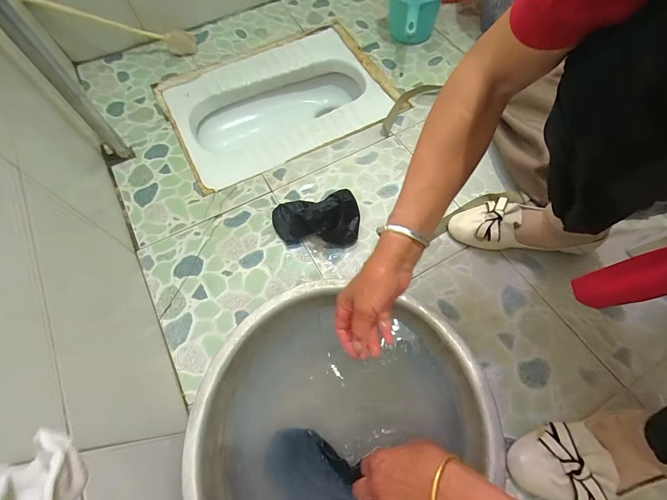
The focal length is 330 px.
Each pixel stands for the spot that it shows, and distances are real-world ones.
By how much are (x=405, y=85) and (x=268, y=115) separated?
354 mm

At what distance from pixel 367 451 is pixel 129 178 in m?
0.684

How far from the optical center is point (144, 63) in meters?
0.864

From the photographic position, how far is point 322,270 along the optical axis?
0.591m

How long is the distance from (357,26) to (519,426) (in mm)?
998

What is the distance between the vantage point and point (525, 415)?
0.475m

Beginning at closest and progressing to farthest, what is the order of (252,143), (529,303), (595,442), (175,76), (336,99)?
1. (595,442)
2. (529,303)
3. (252,143)
4. (175,76)
5. (336,99)

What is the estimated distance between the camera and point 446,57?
82.2cm

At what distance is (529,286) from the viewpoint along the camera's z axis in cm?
55.6

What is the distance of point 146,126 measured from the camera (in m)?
0.763

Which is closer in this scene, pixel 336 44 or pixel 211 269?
pixel 211 269

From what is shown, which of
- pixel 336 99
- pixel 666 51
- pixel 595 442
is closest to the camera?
pixel 666 51

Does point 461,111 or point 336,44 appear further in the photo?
point 336,44

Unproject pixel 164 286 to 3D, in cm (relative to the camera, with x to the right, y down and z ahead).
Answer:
(-29.9, 6.5, 57.7)

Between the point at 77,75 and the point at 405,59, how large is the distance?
2.787ft

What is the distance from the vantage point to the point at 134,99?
0.806 meters

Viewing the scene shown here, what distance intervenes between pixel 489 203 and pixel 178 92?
776 millimetres

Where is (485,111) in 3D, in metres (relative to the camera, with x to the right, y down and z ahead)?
(0.145, -0.131, 0.309)

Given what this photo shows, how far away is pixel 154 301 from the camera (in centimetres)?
56.7

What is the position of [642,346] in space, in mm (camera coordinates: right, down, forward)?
(477, 150, 503)

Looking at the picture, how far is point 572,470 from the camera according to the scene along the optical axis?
40.2 cm

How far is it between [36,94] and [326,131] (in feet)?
1.725

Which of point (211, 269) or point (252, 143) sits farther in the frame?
point (252, 143)
